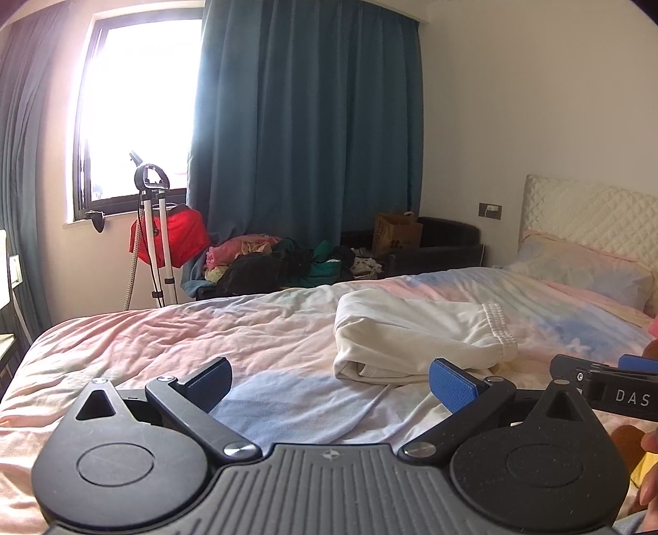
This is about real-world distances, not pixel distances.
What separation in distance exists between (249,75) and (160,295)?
132.7 centimetres

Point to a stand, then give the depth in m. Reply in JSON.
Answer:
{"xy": [165, 234], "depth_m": 1.265}

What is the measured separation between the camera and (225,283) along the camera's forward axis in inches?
51.43

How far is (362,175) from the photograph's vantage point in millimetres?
1958

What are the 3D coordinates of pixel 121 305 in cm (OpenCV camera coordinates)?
(-128.0, 10.4, 154.2)

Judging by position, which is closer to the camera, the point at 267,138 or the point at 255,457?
the point at 255,457

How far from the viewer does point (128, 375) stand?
18.37 inches

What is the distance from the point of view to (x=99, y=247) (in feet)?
4.625

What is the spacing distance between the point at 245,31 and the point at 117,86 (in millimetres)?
888

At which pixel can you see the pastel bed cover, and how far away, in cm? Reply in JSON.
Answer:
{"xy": [206, 341], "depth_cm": 61.3}

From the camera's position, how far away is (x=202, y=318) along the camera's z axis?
70.4cm

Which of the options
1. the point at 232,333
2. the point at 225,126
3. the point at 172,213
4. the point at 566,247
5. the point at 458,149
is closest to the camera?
the point at 232,333

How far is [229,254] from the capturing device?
149.6 cm

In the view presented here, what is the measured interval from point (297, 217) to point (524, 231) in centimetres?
131.2

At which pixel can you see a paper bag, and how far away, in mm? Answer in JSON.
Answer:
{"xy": [395, 230], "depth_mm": 1833}

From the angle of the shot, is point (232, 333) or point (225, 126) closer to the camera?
point (232, 333)

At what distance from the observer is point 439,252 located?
1508mm

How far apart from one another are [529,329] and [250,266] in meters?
1.077

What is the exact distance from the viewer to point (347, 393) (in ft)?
1.555

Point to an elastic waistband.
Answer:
[501, 332]

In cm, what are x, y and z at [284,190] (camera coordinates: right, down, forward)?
(-29.1, -58.7, 175.5)
